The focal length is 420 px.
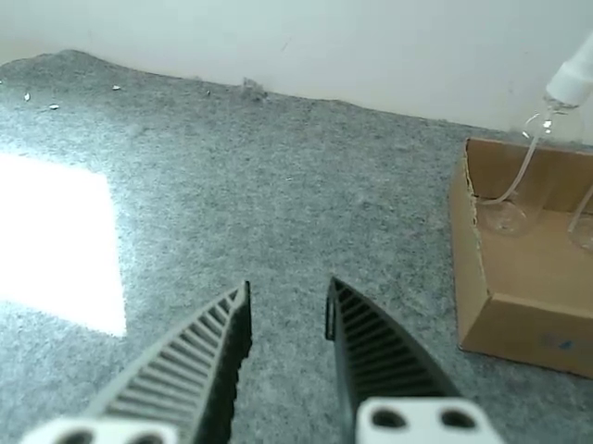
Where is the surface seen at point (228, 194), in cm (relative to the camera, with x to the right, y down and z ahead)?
(-6.0, -2.7, 36.8)

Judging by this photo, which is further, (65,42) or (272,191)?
(65,42)

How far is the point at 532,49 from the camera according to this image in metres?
0.436

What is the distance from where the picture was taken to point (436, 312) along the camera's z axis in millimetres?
289

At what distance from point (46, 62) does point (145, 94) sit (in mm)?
166

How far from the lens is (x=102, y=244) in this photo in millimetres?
329

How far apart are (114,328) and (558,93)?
33.9 cm

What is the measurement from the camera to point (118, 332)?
277 millimetres

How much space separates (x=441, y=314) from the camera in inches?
11.34

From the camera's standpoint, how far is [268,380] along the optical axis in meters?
0.251

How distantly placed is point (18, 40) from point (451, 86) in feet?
1.967

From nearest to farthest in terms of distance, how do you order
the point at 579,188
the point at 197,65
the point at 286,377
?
1. the point at 286,377
2. the point at 579,188
3. the point at 197,65

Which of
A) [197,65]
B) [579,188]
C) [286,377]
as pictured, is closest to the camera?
[286,377]

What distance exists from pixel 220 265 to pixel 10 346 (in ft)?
0.462

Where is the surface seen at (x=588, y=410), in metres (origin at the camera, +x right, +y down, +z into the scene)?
(0.165, 0.104, 0.234)

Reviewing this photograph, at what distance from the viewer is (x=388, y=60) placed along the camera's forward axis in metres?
0.484

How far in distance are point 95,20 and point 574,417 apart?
2.110 feet

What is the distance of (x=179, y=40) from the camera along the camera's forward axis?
1.759 ft

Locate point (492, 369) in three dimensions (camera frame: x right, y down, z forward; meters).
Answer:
(0.117, 0.086, 0.251)

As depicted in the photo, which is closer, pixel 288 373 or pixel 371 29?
pixel 288 373

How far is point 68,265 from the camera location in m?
0.298

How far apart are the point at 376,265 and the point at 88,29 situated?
1.668 feet

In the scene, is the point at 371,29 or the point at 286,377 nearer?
the point at 286,377
